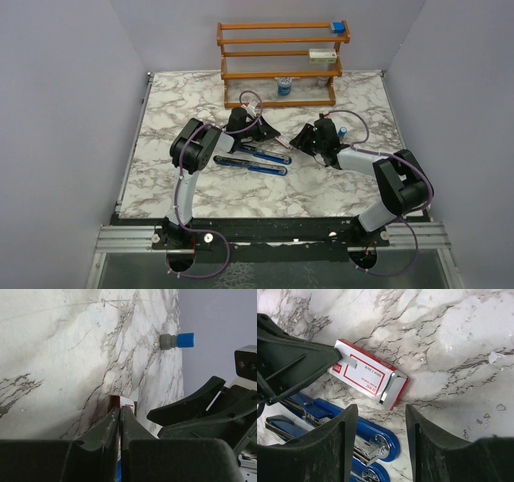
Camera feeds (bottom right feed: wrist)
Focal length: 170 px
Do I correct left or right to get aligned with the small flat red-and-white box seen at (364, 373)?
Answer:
Looks like left.
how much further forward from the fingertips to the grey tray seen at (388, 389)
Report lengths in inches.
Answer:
About 1.0 inches.
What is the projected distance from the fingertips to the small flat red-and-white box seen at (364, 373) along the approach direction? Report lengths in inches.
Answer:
Approximately 1.7 inches.
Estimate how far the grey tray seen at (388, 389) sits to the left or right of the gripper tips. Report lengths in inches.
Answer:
0.2 inches right or so.
